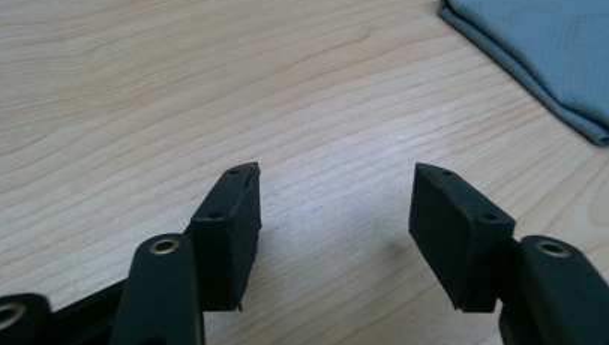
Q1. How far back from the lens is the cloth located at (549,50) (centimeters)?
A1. 17.1cm

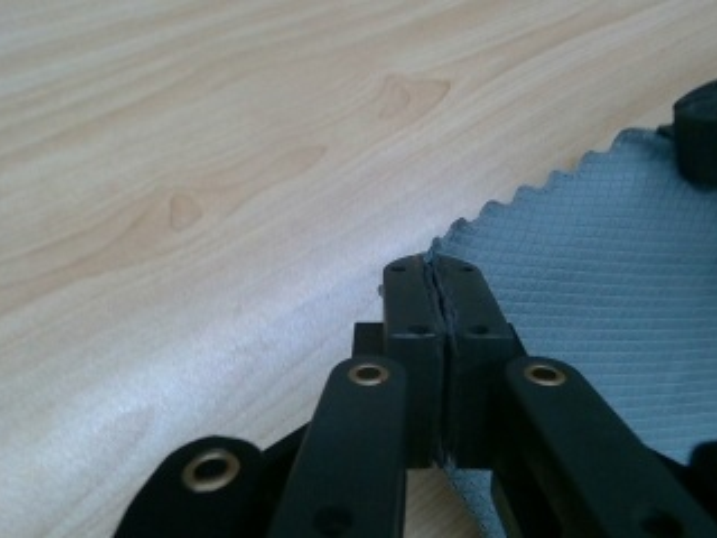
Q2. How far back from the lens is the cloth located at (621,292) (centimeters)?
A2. 13.7cm

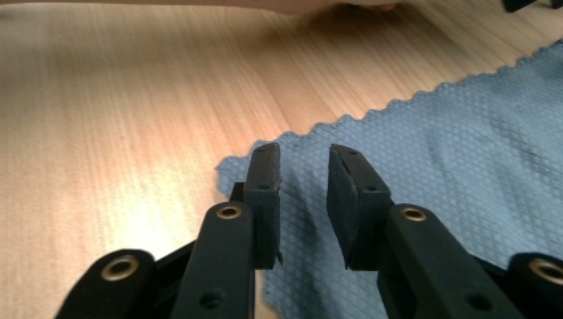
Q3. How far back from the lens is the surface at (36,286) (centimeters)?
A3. 9.5cm

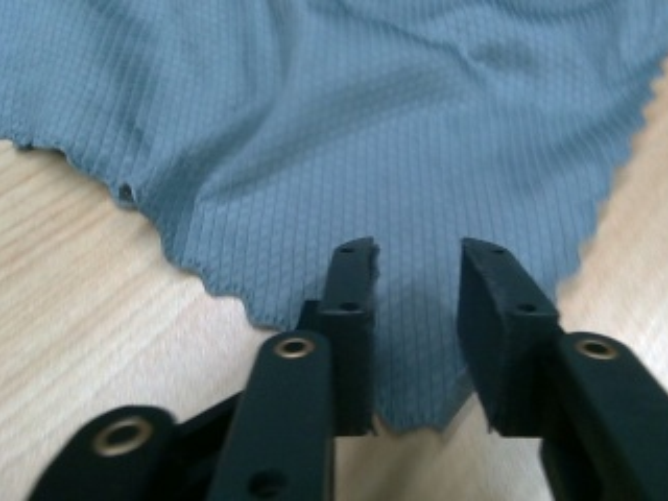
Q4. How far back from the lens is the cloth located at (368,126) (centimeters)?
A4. 14.0cm

